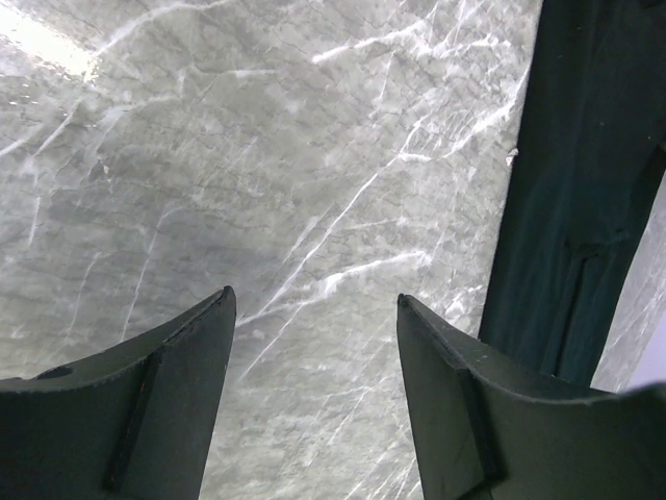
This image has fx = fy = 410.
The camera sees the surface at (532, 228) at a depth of 37.0 cm.
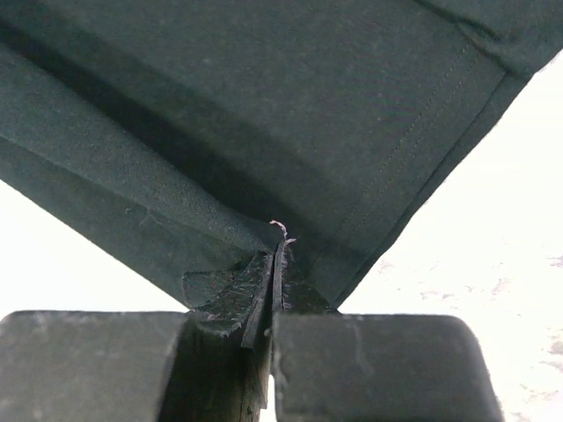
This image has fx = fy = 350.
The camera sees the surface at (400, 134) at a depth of 16.2 cm.
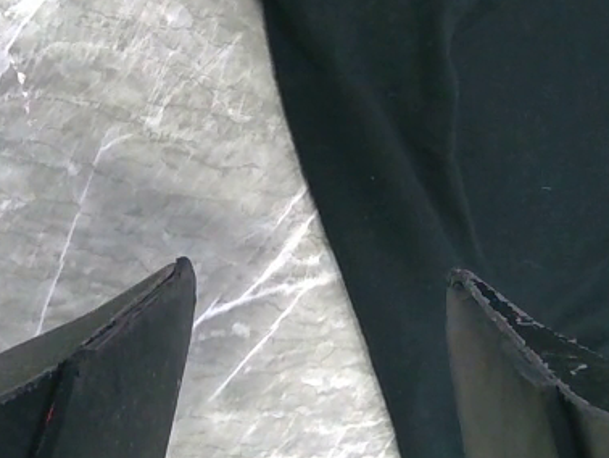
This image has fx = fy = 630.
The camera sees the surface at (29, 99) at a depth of 19.0 cm.
